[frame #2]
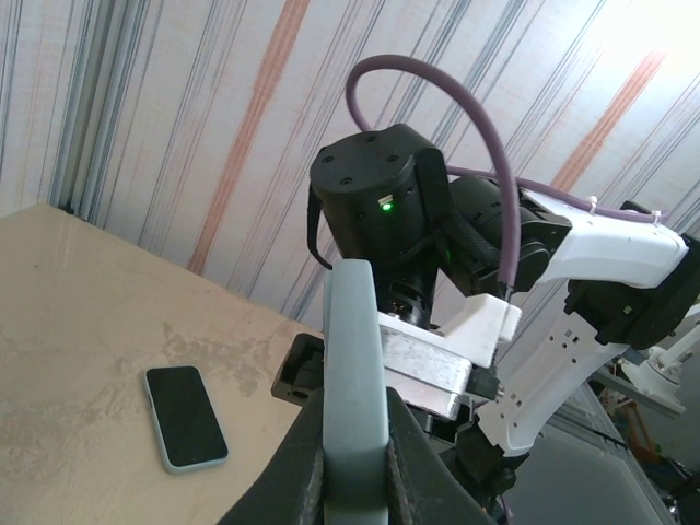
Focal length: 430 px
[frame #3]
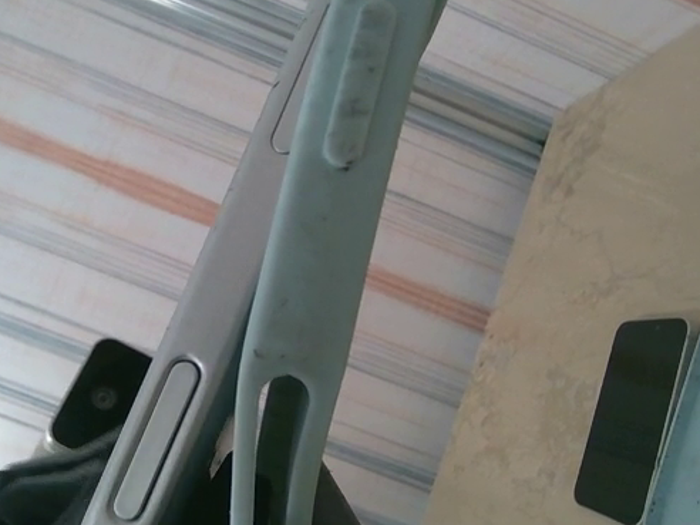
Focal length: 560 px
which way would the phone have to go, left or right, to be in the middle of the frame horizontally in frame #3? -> left
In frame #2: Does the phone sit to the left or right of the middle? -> left
